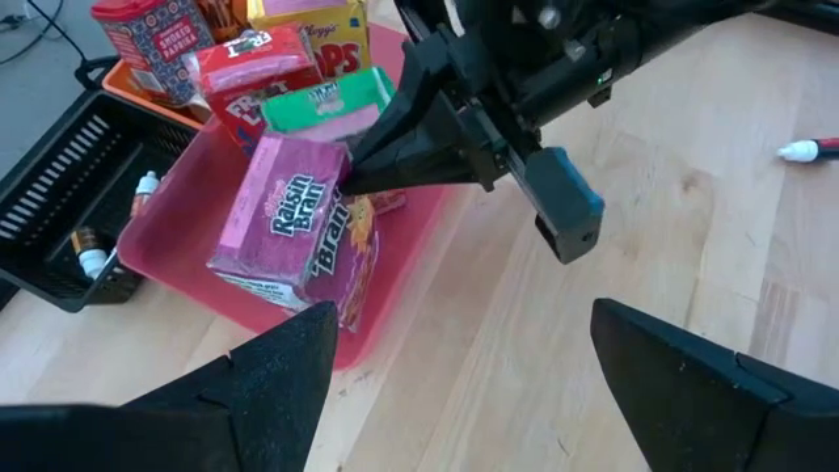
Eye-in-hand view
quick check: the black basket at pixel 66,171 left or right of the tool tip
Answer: I'd say left.
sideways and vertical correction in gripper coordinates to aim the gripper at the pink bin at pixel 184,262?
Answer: It's 0.202 meters left and 0.077 meters down.
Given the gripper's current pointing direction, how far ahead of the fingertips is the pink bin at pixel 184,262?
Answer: That'd be 0.214 meters.
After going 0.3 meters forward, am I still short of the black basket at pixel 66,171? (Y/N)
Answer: N.
